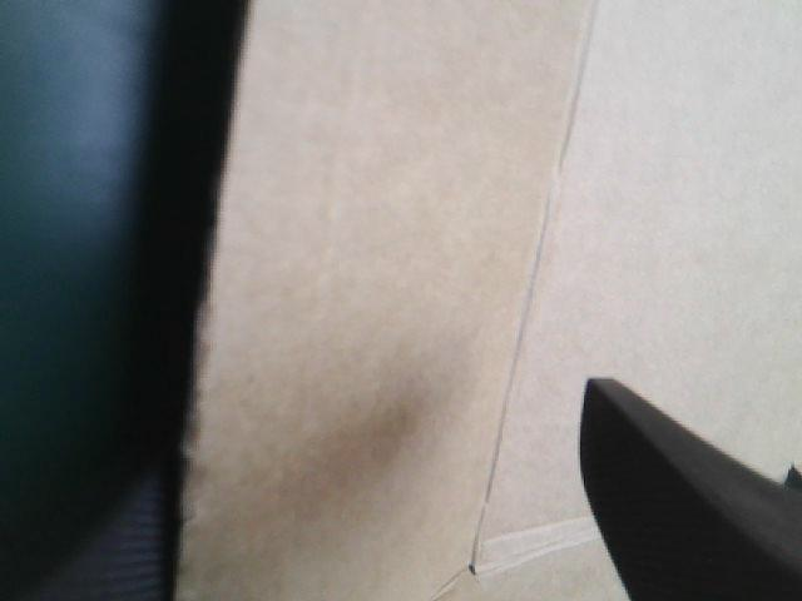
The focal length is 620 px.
### What translation, sideways and vertical only, points the jaws at the cover @ column 63, row 189?
[A] 53 millimeters right and 49 millimeters down
[B] 53 millimeters right and 49 millimeters up
[C] 53 millimeters left and 49 millimeters down
[D] 53 millimeters left and 49 millimeters up
D

### What's the camera depth reading for the cover @ column 63, row 189?
[A] 97 millimeters
[B] 190 millimeters
A

